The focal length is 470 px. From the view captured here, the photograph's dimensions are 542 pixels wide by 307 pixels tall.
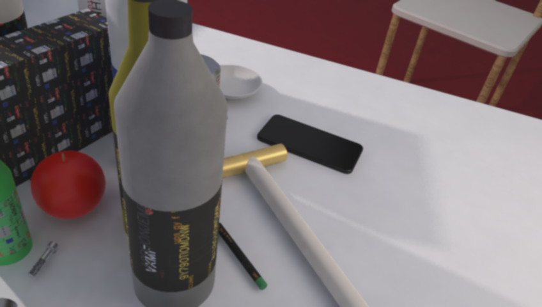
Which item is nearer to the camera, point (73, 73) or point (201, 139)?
point (201, 139)

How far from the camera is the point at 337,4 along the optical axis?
2.818m

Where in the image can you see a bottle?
[171, 162]

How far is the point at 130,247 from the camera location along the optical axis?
45.1cm

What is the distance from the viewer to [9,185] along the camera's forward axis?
0.464 metres

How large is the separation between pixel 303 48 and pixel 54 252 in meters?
1.955

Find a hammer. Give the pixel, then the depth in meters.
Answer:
(293, 220), 0.578 meters

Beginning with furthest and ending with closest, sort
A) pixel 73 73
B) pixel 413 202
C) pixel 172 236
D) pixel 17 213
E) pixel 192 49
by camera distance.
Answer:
pixel 413 202
pixel 73 73
pixel 17 213
pixel 172 236
pixel 192 49

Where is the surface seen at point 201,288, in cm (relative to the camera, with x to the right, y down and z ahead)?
(-7.1, 13.8, 48.3)

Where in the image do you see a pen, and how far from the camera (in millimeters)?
(242, 258), 544 millimeters

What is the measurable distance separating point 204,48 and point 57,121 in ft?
1.291

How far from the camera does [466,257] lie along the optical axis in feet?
1.963

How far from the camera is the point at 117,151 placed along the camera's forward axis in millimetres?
483

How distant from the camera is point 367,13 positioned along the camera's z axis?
2769 millimetres

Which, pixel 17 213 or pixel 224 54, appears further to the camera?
pixel 224 54

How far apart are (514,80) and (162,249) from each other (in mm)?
2354

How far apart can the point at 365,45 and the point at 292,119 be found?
1808 mm

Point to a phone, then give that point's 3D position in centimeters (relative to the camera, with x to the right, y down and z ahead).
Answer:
(311,143), at (6.2, -1.5, 72.6)

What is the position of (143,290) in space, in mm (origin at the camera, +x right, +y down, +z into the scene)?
(-128, 137, 475)

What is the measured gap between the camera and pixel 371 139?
768 millimetres

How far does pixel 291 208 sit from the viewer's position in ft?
1.939
